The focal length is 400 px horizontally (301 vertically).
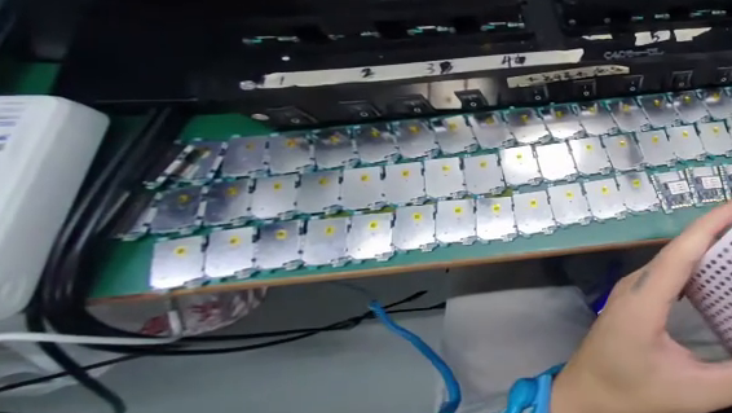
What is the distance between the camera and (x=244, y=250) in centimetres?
31.2

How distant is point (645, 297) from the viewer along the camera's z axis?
0.140 m

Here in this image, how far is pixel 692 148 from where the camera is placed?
8.36 inches

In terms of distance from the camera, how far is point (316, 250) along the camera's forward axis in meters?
0.296

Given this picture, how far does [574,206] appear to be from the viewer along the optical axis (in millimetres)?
237

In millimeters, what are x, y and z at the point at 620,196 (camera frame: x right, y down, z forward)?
(129, -5, 226)

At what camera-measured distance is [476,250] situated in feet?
0.851

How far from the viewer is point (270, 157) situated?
0.330 meters

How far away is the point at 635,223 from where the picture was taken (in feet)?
0.719

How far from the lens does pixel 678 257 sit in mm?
132
